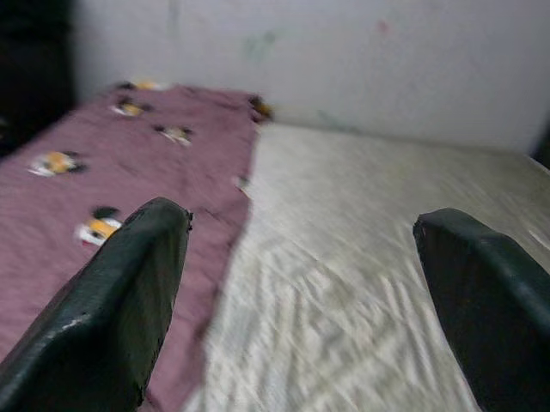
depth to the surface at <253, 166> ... 100.7 cm.
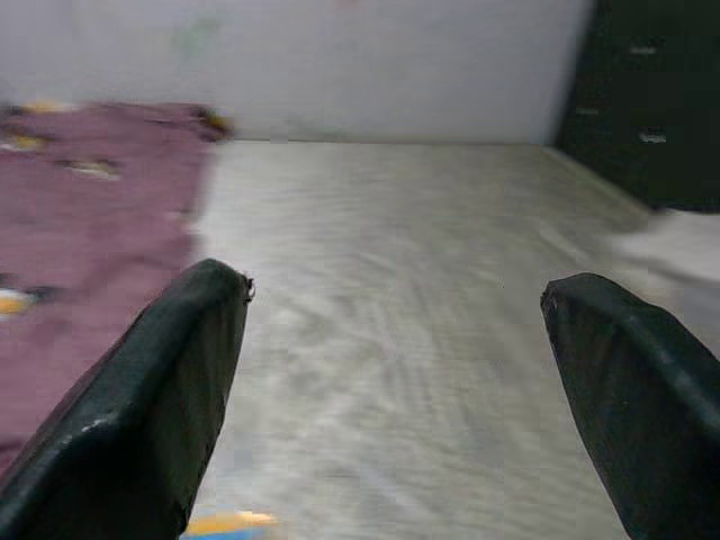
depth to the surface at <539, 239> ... 97.5 cm.
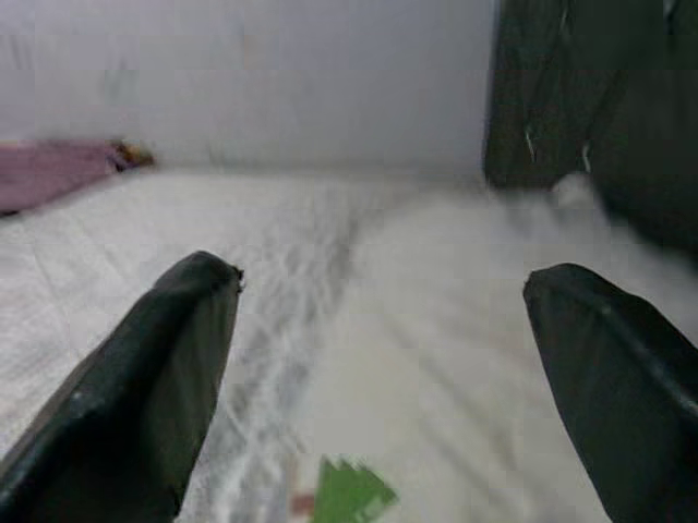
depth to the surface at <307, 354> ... 50.6 cm.
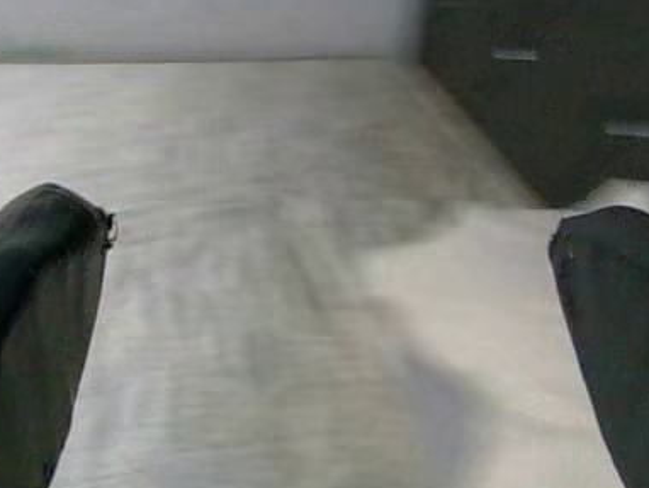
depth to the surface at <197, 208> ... 87.6 cm.
